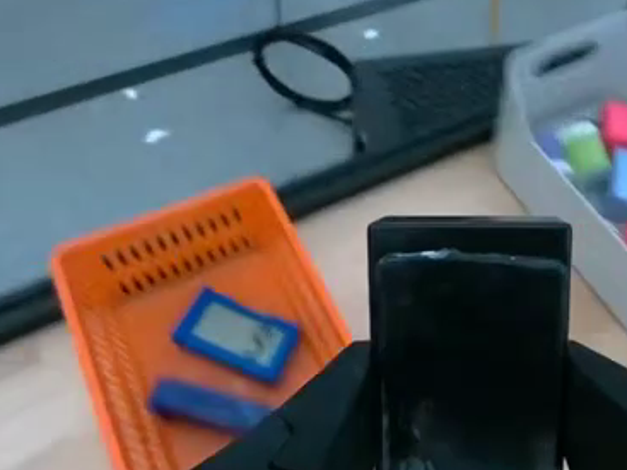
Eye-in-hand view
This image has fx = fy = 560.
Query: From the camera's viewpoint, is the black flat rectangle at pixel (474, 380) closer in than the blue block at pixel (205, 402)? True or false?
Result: True
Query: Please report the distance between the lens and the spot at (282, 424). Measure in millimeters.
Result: 73 mm
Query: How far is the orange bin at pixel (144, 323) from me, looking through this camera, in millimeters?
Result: 334 mm
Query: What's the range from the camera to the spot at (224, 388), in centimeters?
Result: 31.2 cm
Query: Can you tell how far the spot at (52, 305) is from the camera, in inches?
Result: 13.0 in
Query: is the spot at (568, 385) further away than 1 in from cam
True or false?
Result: True
